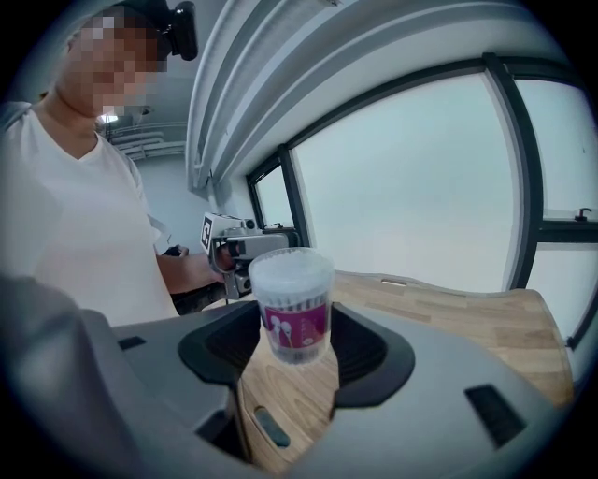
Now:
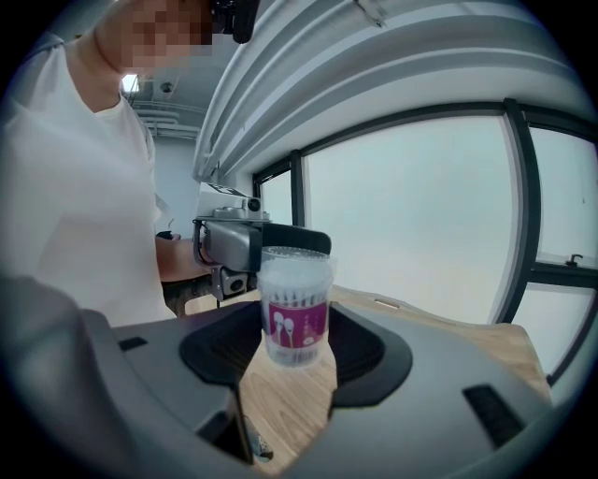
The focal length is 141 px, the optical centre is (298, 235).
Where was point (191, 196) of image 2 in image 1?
[190, 208]
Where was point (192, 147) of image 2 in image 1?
[182, 161]
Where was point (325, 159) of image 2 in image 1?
[313, 148]
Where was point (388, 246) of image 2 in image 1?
[389, 224]
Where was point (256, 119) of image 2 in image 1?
[237, 121]
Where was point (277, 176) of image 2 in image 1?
[268, 173]
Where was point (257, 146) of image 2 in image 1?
[244, 148]
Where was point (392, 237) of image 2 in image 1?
[392, 214]
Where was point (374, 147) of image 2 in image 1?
[358, 126]
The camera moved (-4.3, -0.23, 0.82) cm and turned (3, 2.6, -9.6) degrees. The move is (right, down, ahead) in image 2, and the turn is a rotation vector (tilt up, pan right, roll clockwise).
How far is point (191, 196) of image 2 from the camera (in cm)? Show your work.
In image 1: (190, 208)
Lens distortion: too large to triangulate
Depth by eye ≈ 216.9 cm
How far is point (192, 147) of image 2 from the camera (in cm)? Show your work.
In image 1: (182, 161)
Lens distortion: too large to triangulate
Depth by eye ≈ 200.0 cm
